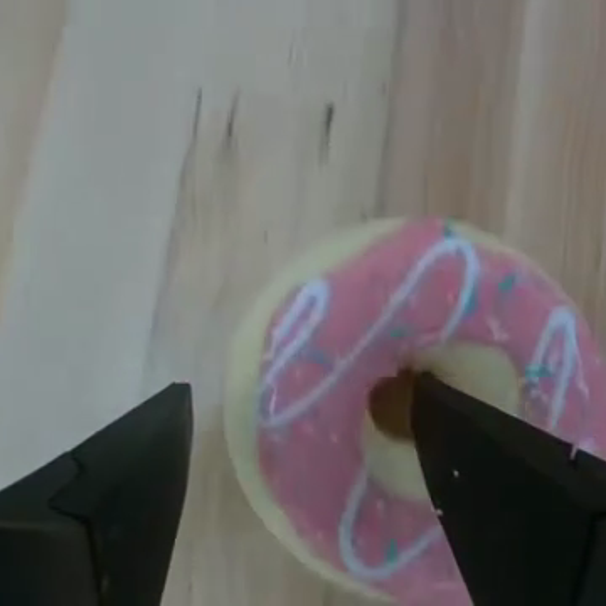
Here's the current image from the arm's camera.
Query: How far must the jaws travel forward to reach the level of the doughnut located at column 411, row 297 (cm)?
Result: 0.9 centimetres more.
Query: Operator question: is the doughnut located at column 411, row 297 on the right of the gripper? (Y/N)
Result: Y
